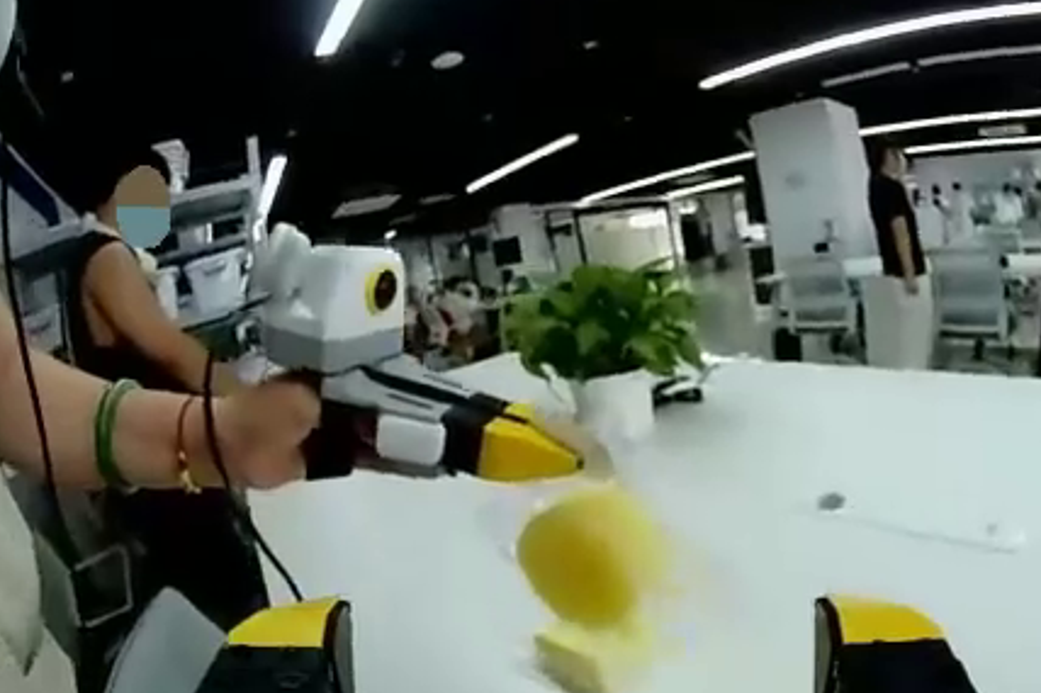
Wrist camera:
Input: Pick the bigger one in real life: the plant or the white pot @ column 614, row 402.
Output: The plant
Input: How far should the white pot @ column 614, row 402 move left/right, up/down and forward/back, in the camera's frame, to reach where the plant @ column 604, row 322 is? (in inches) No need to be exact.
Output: Left 1 inch, then up 5 inches, then back 1 inch
